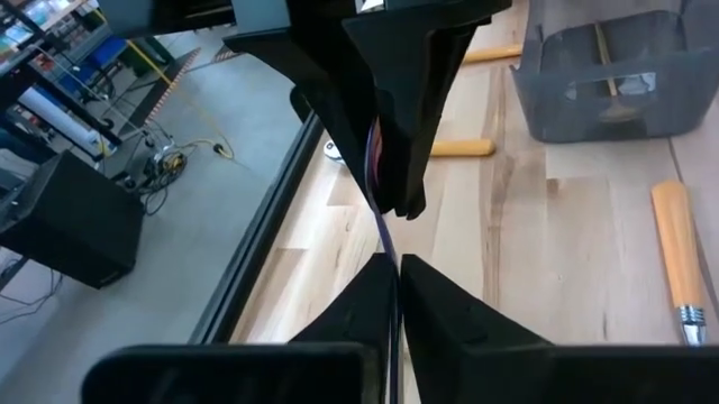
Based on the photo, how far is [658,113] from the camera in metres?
0.265

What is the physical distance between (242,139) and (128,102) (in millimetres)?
2130

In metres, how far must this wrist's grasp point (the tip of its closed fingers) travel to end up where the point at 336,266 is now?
0.242

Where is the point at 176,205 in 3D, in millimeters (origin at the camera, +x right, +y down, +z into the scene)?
(-1184, 4, 2309)

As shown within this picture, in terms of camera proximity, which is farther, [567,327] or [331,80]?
[567,327]

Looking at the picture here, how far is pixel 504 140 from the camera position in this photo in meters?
0.349

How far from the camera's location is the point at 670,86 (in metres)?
0.246

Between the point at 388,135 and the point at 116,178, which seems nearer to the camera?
the point at 388,135

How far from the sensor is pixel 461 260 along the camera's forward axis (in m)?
0.293

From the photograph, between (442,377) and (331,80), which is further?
(331,80)

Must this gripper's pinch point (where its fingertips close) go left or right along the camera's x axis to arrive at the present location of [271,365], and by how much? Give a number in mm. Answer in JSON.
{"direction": "left", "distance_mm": 19}

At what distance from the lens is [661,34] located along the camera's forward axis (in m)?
0.340

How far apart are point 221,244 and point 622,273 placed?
6.178ft

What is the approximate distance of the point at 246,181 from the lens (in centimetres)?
214.4

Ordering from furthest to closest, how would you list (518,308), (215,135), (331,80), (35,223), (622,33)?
1. (215,135)
2. (35,223)
3. (622,33)
4. (518,308)
5. (331,80)

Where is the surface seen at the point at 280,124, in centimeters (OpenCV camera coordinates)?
(-54.4, -53.7, 240.2)

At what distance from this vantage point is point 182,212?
87.98 inches

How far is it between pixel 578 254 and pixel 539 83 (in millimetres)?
131

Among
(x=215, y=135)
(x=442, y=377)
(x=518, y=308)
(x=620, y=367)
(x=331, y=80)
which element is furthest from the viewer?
(x=215, y=135)

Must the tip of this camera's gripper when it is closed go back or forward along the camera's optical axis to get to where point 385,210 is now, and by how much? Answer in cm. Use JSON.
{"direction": "forward", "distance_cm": 2.7}

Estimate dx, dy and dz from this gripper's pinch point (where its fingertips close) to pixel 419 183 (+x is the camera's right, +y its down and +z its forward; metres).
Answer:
(0.011, -0.027, 0.023)

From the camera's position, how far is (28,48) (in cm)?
240.2

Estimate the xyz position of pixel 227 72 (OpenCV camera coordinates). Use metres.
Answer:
(-1.270, -1.250, 3.402)

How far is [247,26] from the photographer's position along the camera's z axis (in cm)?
10.8

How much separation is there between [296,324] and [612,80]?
31.4 cm

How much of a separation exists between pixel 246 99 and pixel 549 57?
2801 mm

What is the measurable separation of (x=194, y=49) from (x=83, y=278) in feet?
10.654
